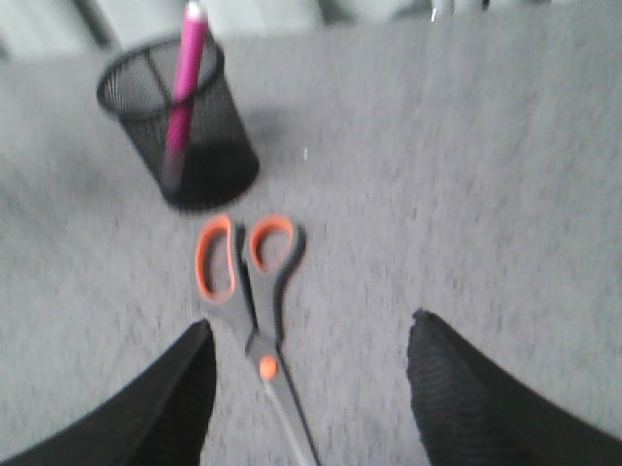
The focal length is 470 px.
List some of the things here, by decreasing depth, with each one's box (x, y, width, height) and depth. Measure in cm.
- black mesh pencil cup: [97, 35, 162, 175]; 36.3 cm
- pink pen: [161, 1, 47, 192]; 31.4 cm
- gray and orange scissors: [195, 215, 124, 251]; 29.5 cm

